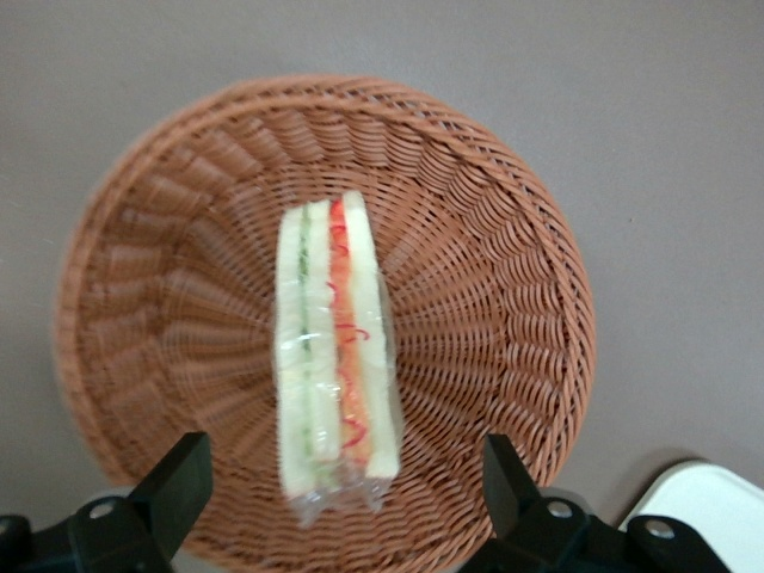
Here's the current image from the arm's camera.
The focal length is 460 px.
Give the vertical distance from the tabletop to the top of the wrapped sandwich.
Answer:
approximately 5.2 in
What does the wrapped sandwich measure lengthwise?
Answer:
approximately 5.7 in
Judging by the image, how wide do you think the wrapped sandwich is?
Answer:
approximately 2.0 in
